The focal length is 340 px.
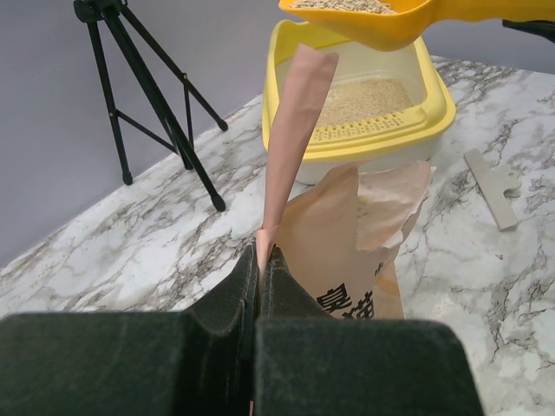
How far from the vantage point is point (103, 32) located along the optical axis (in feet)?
1.684

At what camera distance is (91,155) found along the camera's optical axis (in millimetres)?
622

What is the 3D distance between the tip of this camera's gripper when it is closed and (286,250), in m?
0.012

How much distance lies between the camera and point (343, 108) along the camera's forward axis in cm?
66.4

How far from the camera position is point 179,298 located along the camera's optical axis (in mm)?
459

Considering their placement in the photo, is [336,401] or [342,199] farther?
[342,199]

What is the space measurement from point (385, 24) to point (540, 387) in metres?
0.337

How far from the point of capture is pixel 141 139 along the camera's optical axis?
66.4cm

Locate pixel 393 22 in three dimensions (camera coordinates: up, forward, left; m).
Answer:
(0.133, 0.235, -0.079)

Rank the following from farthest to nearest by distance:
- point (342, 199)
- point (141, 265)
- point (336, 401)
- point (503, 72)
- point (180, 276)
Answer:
point (503, 72)
point (141, 265)
point (180, 276)
point (342, 199)
point (336, 401)

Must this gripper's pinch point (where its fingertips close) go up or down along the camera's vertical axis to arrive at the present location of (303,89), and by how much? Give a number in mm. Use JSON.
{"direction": "up", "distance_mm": 61}

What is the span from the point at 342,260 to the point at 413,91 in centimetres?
55.7

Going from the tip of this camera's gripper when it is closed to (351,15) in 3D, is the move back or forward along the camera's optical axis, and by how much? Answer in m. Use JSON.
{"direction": "forward", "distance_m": 0.091}

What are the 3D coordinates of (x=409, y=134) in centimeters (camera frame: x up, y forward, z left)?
(10.2, 44.7, -17.1)

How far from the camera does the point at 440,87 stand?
47.9 cm

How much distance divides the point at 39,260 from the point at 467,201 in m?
0.689

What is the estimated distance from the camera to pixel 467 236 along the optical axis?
420mm

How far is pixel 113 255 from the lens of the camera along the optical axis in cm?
54.8

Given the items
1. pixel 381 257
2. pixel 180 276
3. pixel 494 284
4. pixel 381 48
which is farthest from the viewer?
pixel 180 276

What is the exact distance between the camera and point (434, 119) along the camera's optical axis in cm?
44.5

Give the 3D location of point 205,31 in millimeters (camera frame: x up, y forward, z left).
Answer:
(352, 657, 146)

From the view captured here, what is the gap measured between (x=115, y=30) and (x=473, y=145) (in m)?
0.541

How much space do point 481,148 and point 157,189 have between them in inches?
21.92

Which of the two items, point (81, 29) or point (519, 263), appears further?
point (81, 29)

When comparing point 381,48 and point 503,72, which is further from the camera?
point 503,72

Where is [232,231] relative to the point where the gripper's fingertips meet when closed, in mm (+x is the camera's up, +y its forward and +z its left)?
(-11, 370, 65)

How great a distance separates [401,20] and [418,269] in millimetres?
278
